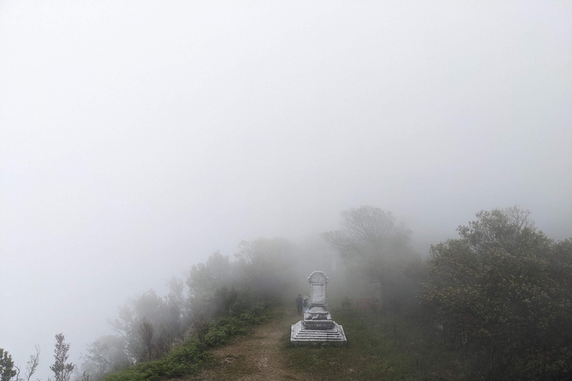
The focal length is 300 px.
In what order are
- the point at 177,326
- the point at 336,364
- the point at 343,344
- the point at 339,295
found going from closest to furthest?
the point at 336,364
the point at 343,344
the point at 177,326
the point at 339,295

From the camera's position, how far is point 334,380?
11031mm

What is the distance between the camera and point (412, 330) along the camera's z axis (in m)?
17.5

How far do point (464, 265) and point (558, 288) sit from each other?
338 cm

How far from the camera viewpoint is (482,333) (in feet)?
34.4

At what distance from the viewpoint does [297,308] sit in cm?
2320

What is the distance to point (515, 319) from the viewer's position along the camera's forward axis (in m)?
9.91

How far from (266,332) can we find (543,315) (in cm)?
1311

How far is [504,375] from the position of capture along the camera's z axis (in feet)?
33.1

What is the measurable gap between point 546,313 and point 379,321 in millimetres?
11131

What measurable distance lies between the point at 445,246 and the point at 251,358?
1071 cm

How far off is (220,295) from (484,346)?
17789 mm

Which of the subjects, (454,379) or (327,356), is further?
(327,356)

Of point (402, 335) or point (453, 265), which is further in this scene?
point (402, 335)

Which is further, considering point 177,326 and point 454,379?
point 177,326

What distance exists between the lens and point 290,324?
1956 cm

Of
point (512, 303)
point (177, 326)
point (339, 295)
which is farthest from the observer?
point (339, 295)

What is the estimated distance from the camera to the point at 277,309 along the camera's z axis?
24.3 metres

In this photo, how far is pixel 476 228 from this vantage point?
15.1 m

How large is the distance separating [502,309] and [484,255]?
11.8 ft

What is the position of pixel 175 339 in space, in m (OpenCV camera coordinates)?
(-6.13, 8.27, 16.56)

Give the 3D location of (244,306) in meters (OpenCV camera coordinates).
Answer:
(-3.02, 8.45, 21.81)

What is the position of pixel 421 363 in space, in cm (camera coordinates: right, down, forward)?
(554, 706, 1218)
